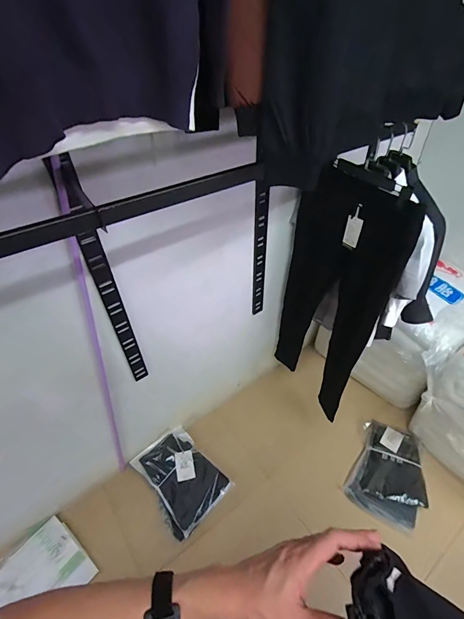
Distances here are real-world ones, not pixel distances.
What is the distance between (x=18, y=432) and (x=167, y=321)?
0.595m

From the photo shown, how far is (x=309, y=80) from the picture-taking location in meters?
0.479

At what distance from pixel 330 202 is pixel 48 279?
2.778 feet

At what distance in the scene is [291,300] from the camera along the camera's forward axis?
1481 millimetres

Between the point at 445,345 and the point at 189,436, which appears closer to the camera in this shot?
the point at 445,345

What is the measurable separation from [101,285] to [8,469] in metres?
0.750

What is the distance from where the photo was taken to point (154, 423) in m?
1.526

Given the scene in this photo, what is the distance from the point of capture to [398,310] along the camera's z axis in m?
1.069

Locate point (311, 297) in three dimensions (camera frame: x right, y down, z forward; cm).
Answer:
(33.6, -5.1, 138.1)

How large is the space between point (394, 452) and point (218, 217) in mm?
1354

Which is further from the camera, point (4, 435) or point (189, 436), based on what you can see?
point (189, 436)

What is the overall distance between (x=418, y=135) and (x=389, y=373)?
112.1cm

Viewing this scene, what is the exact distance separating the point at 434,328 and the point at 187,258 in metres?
1.063

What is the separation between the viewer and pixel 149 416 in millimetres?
1495

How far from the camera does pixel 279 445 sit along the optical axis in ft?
5.246

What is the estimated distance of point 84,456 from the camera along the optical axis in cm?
128.2

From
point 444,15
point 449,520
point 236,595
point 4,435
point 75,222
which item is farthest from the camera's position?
point 449,520

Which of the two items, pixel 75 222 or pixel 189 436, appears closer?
pixel 75 222

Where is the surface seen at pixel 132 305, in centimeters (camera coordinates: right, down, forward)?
(-33.0, -1.2, 109.1)

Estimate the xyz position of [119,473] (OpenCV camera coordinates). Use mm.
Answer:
(-520, 759, 1522)

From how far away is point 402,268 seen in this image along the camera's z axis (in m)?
0.911

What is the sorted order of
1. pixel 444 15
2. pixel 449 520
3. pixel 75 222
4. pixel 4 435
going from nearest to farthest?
pixel 75 222 → pixel 444 15 → pixel 4 435 → pixel 449 520

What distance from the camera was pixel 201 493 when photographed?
1.419m
